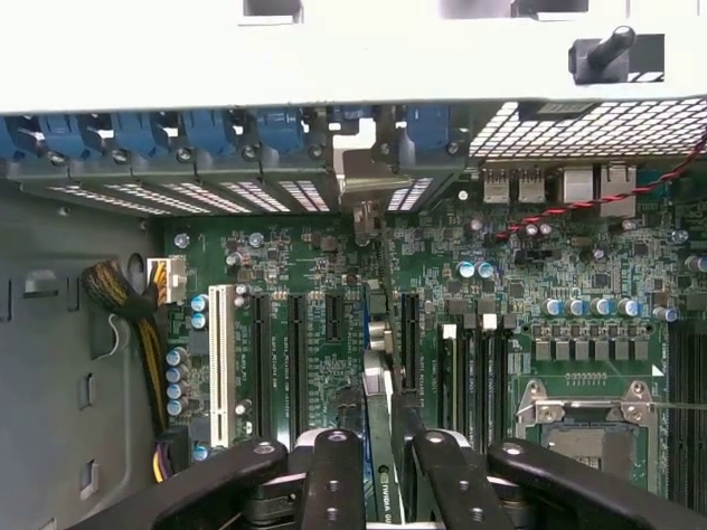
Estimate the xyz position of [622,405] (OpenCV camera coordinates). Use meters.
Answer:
(0.144, 0.075, 0.233)

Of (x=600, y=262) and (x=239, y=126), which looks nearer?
(x=239, y=126)

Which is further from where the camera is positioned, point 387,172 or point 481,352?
point 481,352

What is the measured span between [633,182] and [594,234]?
3.7 centimetres

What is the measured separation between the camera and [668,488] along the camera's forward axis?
0.236m

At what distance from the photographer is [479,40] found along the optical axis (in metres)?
0.092

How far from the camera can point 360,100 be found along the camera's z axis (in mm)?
93

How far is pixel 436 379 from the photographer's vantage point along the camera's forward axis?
240mm

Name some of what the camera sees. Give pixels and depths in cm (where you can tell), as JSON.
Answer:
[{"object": "gpu", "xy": [382, 446]}, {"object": "green motherboard", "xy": [533, 276], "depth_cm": 24.0}]

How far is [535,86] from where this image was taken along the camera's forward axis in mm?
92

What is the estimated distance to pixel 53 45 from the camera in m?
0.093

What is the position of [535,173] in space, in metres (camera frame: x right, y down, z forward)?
(0.092, -0.046, 0.224)

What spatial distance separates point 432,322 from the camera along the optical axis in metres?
0.241

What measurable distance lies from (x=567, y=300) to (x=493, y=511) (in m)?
0.190

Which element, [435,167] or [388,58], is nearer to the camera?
[388,58]

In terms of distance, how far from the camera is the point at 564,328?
239 millimetres

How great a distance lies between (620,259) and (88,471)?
28.2cm
